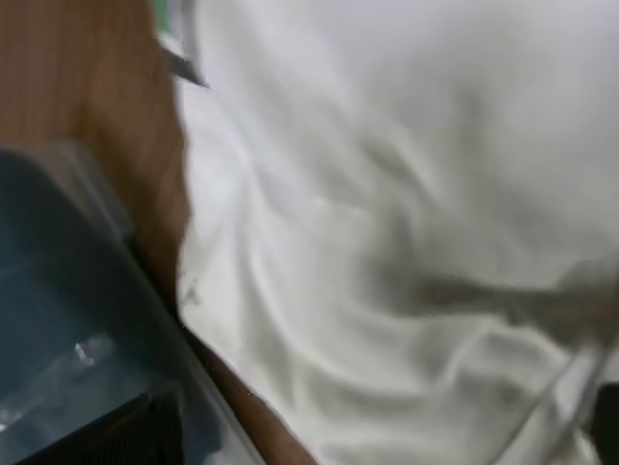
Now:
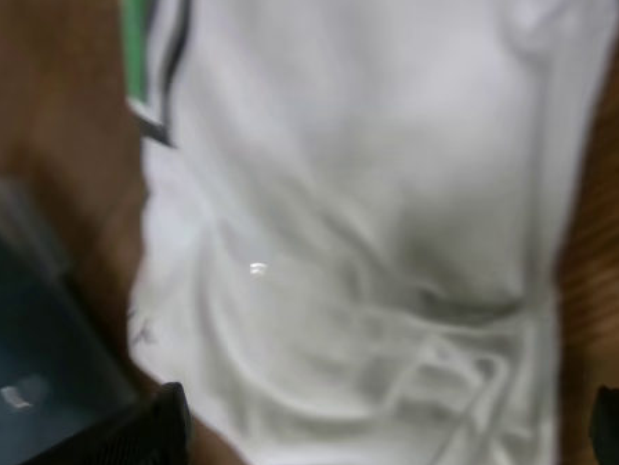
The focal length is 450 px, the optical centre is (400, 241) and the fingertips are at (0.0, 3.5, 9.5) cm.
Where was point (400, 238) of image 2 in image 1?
[463, 169]
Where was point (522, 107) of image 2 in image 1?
out of view
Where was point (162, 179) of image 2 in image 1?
[197, 124]
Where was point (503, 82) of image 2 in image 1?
out of view
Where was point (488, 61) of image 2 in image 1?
out of view
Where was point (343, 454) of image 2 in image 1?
[396, 434]
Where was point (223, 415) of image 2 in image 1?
[268, 383]
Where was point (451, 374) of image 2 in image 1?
[525, 345]
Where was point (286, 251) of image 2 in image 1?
[327, 195]
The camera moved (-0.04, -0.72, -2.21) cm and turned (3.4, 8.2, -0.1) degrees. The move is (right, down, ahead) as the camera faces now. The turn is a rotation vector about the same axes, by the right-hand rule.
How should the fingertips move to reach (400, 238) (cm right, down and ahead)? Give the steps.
In image 1: (463, 169)
Lens distortion: small
Without the rotation = (463, 169) rotated by (-3.4, -8.2, 0.1) degrees = (398, 197)
Disparity in y = 197 - 238 = -41 px
Pixels from centre = 197 - 241 = -44 px
Depth = (focal length * move down - pixels from centre * move ahead) / disparity = (450 * (-0.72) - (-44) * (-2.21)) / (-41) = (-324 - 97.24) / (-41) = -421.24 / (-41) = 10.3 cm
Right of the camera = (x - centre x) * depth / focal length = (400 - 400) * 10.3 / 450 = 0.0 cm
Down from the camera = (y - centre y) * depth / focal length = (238 - 241) * 10.3 / 450 = -0.1 cm
From the fingertips = (right, down, depth) - fingertips = (0.0, -0.1, 10.3) - (0.0, 3.5, 9.5) = (0.0, -3.6, 0.8) cm
Is that point where the fingertips would close? no
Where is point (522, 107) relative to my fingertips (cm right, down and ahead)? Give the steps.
In image 1: out of view, so can't triangulate
Depth by eye ≈ 8.9 cm
Right of the camera = (x - centre x) * depth / focal length = (522 - 400) * 8.9 / 450 = 2.4 cm
Down from the camera = (y - centre y) * depth / focal length = (107 - 241) * 8.9 / 450 = -2.7 cm
From the fingertips = (right, down, depth) - fingertips = (2.4, -2.7, 8.9) - (0.0, 3.5, 9.5) = (2.4, -6.2, -0.6) cm
Is that point where the fingertips would close? no
